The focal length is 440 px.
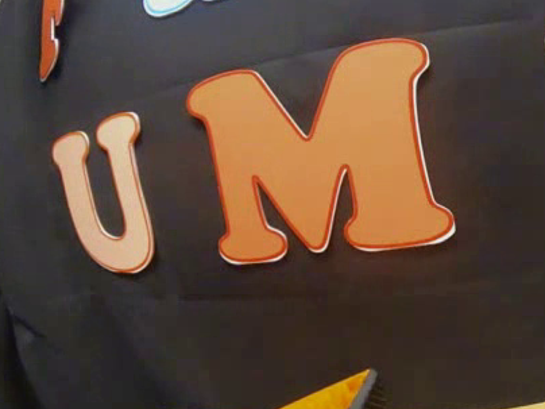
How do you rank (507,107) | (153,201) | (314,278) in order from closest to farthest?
(507,107)
(314,278)
(153,201)

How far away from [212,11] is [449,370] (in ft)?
2.38

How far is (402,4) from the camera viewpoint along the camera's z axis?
19.64 inches

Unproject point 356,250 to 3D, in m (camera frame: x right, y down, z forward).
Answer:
(0.115, 0.071, 0.589)

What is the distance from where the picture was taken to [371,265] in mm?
587

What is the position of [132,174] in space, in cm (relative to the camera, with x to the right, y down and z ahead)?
(-24.3, -5.0, 70.8)

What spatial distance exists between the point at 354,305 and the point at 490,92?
39.1 cm

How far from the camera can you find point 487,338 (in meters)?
0.55

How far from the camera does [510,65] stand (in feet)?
1.49

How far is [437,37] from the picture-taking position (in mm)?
488

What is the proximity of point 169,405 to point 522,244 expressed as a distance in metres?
0.83

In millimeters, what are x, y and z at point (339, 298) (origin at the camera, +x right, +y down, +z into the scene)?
(92, 156, 623)

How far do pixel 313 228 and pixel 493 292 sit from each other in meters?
0.27

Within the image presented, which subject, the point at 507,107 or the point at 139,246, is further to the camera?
the point at 139,246

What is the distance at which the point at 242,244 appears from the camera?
661 mm

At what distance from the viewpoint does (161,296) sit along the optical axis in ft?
2.49

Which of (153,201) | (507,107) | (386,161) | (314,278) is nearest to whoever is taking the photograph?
(507,107)

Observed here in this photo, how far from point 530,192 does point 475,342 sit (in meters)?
0.27

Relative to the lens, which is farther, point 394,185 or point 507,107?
point 394,185

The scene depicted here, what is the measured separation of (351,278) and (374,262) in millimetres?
46

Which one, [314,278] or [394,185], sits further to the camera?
[314,278]

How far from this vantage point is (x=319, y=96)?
22.37 inches

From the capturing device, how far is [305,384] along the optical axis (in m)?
0.70
